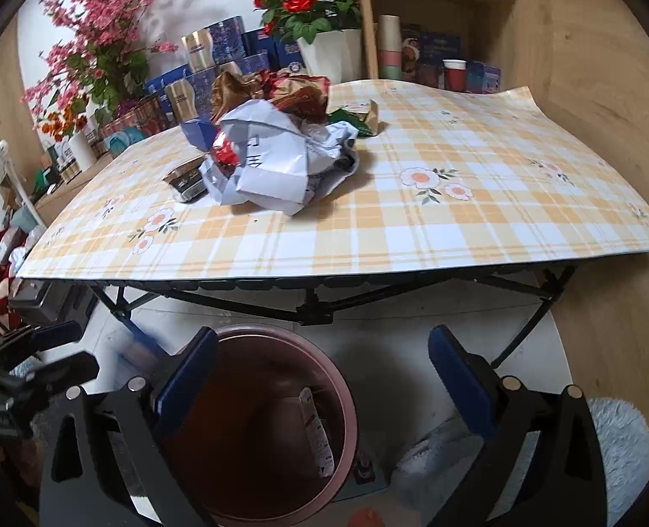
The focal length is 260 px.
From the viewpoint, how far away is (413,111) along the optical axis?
374 millimetres

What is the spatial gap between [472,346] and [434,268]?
565 mm

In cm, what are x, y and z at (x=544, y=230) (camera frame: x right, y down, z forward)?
(18.2, -2.6, 16.0)

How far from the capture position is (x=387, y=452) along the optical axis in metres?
0.440

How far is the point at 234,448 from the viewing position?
34.4 centimetres

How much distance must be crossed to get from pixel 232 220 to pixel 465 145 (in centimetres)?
28.2

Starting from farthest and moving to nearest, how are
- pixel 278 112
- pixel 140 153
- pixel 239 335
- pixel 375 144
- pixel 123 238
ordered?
pixel 140 153 > pixel 239 335 > pixel 375 144 > pixel 123 238 > pixel 278 112

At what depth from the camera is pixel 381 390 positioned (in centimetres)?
54.6

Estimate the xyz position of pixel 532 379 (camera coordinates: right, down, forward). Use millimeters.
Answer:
(535, 303, 466)

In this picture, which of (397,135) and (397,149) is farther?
(397,135)

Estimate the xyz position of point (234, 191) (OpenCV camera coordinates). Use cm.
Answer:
(-7.1, -5.7, 19.3)

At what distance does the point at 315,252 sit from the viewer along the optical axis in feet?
0.571

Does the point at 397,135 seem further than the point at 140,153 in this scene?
No

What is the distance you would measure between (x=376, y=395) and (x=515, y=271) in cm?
49.0

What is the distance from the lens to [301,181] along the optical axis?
0.173m

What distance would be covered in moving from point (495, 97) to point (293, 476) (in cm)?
95.1

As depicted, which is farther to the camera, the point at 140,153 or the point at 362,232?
the point at 140,153

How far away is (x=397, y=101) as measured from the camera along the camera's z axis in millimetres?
423

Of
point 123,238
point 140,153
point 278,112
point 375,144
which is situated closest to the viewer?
point 278,112

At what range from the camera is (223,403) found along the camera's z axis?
369 millimetres

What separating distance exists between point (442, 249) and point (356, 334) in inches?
20.74

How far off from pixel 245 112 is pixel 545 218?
26.4cm

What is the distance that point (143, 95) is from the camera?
73.1 cm
